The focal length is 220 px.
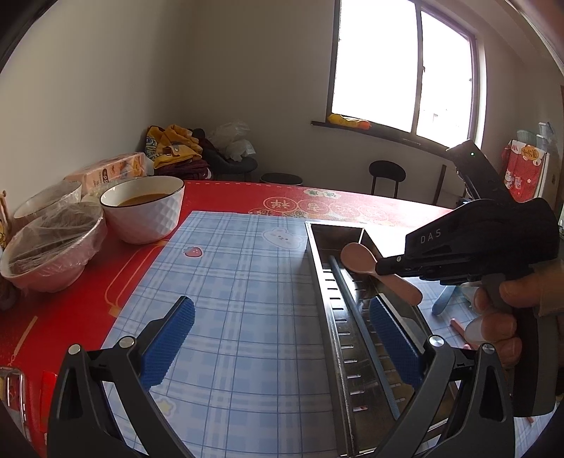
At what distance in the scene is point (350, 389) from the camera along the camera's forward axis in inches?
5.32

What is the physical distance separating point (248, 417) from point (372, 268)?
0.22 meters

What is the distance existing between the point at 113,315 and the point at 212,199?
13.11 inches

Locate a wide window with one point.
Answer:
[402,67]

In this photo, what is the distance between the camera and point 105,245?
267 mm

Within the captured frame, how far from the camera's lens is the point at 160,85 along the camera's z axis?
72.3cm

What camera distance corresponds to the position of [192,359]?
0.15 metres

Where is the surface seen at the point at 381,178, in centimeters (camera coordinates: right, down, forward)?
(63.8, -35.7, 124.0)

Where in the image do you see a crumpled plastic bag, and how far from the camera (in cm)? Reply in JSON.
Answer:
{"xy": [233, 139], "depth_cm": 96.5}

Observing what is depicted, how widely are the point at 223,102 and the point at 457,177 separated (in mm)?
1754

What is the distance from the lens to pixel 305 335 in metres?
0.19

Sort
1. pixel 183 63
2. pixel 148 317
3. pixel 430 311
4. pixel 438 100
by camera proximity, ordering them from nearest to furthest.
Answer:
pixel 148 317 → pixel 430 311 → pixel 183 63 → pixel 438 100

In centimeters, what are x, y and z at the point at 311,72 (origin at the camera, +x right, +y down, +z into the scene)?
(17.6, -92.6, 98.3)

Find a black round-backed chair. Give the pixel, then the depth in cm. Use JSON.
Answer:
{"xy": [387, 176], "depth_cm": 118.6}

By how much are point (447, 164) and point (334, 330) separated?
1.72 m

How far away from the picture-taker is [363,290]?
0.800 ft

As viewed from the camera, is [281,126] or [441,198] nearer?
[281,126]

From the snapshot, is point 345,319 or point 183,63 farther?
point 183,63

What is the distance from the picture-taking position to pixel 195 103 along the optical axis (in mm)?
1036

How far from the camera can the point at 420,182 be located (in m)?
1.28

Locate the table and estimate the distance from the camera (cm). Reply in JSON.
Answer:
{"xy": [226, 197], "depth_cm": 47.0}
